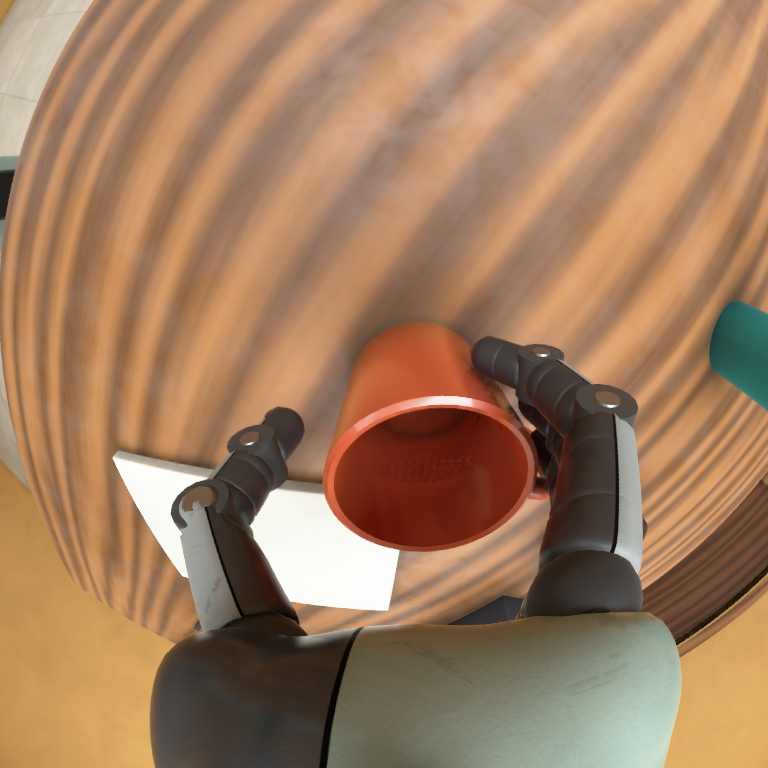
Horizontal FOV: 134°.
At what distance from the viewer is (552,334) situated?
0.174m

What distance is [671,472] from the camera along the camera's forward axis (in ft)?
0.759

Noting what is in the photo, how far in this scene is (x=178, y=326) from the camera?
17.4 cm

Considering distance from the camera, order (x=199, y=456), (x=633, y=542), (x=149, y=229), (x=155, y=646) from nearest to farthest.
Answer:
(x=633, y=542) < (x=149, y=229) < (x=199, y=456) < (x=155, y=646)

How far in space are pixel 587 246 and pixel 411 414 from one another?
14.4cm

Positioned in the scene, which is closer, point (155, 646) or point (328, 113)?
point (328, 113)

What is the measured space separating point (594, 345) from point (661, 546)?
0.382m

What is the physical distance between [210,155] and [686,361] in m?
0.348

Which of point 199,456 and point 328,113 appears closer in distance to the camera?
point 328,113

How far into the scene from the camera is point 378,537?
128 millimetres

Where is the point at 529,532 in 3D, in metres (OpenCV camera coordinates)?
(0.133, 0.136, 0.258)

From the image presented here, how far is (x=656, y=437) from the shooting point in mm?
210

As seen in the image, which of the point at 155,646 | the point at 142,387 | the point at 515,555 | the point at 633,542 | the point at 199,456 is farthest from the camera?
the point at 155,646

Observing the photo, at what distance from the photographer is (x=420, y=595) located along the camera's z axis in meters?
0.312

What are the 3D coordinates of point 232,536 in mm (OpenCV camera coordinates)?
(-40, 40, 73)

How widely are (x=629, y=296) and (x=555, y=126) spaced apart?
11.1cm

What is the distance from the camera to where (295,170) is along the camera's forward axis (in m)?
0.136

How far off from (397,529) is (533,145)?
0.202m

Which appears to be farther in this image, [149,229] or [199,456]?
[199,456]

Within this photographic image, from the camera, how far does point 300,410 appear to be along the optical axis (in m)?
0.200

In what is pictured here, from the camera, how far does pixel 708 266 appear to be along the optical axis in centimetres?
14.2

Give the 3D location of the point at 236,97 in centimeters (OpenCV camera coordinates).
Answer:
(-7.8, -15.2, 11.3)

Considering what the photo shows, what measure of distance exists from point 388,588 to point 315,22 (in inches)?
17.27
